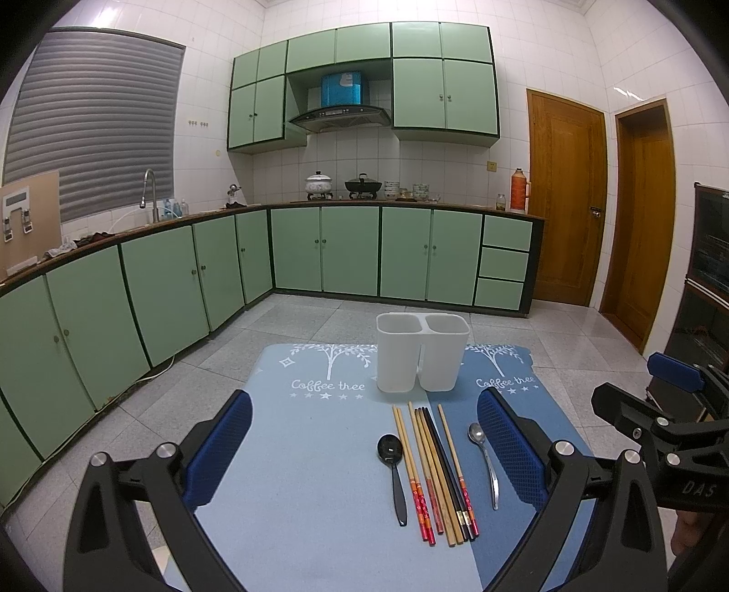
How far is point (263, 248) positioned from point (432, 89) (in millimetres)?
1849

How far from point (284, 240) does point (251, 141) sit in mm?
1017

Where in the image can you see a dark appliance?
(706, 273)

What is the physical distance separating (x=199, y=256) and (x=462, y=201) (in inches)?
82.80

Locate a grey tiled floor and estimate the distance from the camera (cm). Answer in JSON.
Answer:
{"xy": [192, 392], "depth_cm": 115.1}

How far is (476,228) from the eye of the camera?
70.85 inches

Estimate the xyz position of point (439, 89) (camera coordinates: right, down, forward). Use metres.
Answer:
(0.552, -1.616, 1.526)

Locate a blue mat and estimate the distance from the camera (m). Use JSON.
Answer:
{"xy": [296, 478], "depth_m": 0.306}

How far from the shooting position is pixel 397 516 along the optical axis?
25.7 cm

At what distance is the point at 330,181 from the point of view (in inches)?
86.89

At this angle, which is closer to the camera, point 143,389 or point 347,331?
point 143,389

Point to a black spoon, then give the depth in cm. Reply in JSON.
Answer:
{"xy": [394, 469], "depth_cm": 31.7}

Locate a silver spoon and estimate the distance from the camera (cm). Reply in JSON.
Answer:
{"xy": [485, 460], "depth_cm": 32.6}

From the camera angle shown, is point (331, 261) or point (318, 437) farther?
point (331, 261)

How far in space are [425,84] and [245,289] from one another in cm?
208.3

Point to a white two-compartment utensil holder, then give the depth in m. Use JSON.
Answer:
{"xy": [422, 358], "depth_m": 0.460}

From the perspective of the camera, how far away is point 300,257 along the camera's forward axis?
2.24 m

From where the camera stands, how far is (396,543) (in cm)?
22.4

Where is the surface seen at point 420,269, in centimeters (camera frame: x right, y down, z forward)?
(41.4, -29.9, 202.7)

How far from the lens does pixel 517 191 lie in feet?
5.66

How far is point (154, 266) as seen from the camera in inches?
45.06

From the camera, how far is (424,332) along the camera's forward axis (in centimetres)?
42.6

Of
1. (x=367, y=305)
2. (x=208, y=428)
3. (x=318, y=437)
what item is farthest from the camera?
(x=367, y=305)
